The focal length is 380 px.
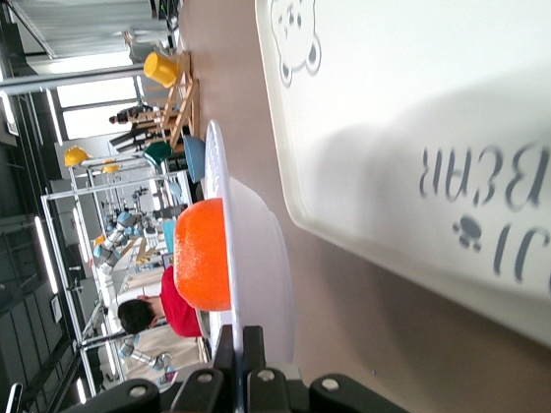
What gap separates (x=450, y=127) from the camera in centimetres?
20.6

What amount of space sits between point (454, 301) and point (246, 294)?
14.4cm

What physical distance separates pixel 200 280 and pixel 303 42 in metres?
0.24

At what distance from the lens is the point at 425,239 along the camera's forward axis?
0.802 feet

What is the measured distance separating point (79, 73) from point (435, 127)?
4.256 ft

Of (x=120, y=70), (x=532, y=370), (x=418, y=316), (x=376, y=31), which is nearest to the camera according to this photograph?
(x=532, y=370)

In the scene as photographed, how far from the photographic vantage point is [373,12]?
245 mm

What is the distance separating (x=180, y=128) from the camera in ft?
3.61

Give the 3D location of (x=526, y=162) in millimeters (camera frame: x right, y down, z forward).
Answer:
(111, -19, 169)

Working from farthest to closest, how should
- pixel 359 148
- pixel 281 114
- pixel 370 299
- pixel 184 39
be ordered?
pixel 184 39 → pixel 281 114 → pixel 370 299 → pixel 359 148

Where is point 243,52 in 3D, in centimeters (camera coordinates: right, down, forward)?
(-4.7, -22.3, 55.0)

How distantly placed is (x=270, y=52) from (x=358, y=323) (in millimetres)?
306

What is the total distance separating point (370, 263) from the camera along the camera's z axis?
32.6 centimetres

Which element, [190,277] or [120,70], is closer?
[190,277]

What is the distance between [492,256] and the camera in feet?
0.65

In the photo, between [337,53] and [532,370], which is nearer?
[532,370]

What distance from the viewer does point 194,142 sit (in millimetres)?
1016

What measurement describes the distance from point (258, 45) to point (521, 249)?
1.316 ft

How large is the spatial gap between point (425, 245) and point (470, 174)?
6.2 centimetres

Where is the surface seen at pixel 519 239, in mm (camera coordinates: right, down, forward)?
(115, 16, 180)

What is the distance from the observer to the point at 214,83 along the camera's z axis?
778mm

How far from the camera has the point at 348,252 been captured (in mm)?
361
